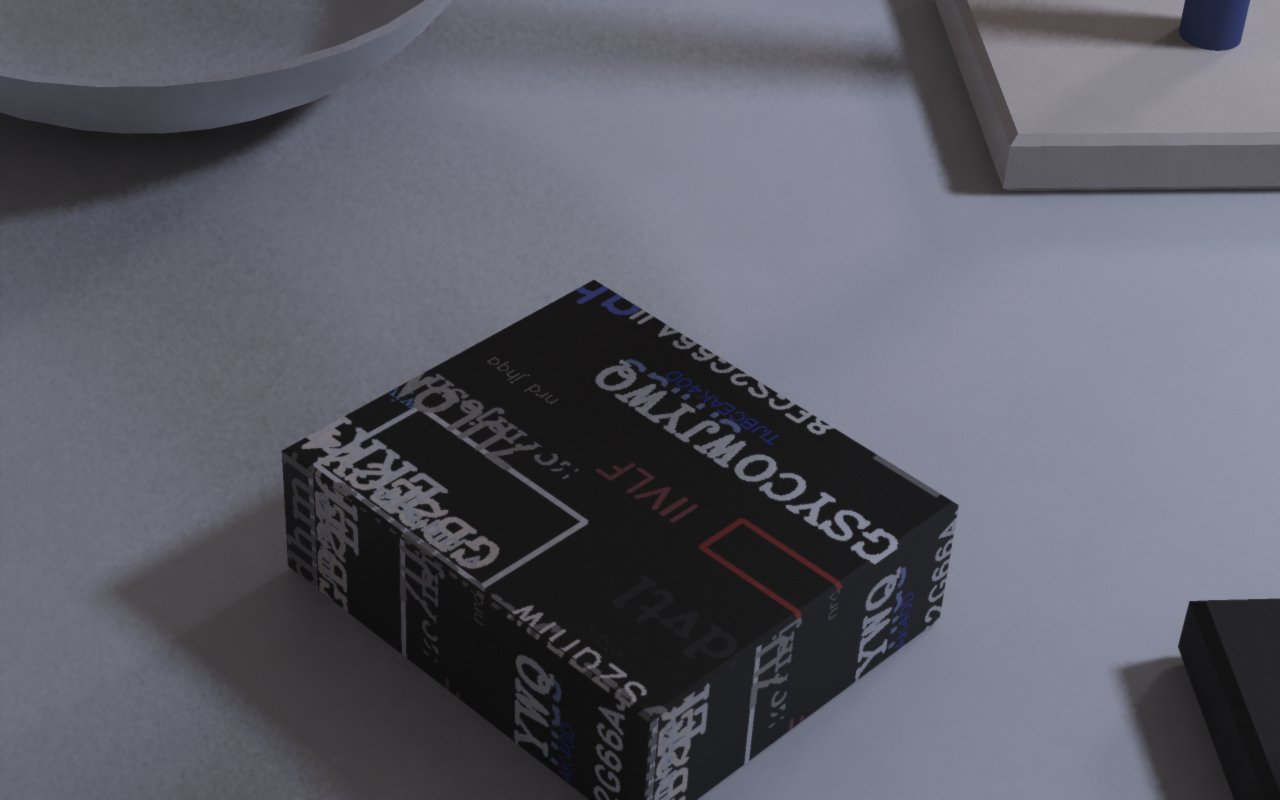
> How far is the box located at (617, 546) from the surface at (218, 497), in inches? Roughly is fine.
4 in
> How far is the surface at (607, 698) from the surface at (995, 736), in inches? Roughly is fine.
3 in
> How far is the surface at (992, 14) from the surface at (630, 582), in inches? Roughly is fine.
9 in
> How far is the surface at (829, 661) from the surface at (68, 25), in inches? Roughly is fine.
11 in
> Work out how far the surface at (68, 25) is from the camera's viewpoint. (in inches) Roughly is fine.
23 in
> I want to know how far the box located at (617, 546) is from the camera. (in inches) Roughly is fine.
16 in
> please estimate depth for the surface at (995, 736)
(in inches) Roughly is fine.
17 in
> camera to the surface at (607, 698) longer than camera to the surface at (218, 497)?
no
